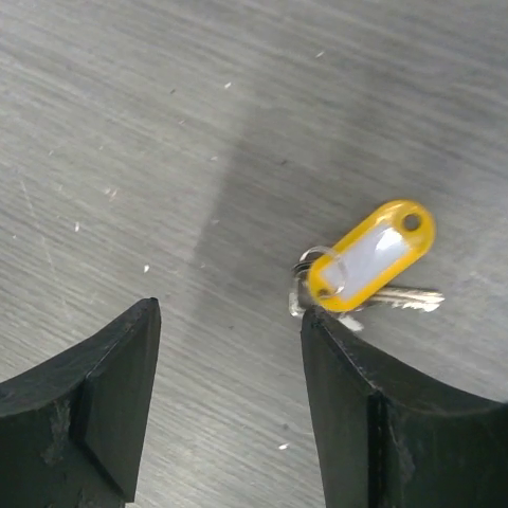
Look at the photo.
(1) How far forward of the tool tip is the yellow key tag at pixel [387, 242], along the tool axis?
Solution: roughly 0.9 inches
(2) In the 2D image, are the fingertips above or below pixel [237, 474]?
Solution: above
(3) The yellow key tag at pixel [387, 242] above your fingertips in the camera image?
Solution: yes
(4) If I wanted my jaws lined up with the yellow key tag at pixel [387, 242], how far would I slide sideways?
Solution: right: 2.2 inches
